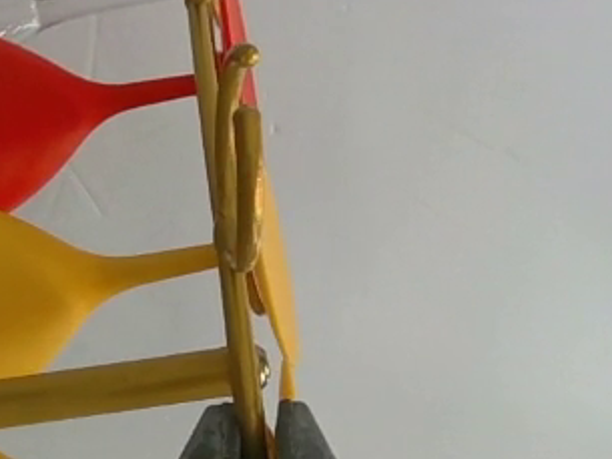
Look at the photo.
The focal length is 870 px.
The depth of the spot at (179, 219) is 0.562 m.
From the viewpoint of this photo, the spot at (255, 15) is 0.498 m away.
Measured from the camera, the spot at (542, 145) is 0.575 m away.
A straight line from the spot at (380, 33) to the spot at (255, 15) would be 0.073 m long.
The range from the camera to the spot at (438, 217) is 0.595 m.
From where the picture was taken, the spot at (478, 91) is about 0.545 m away.
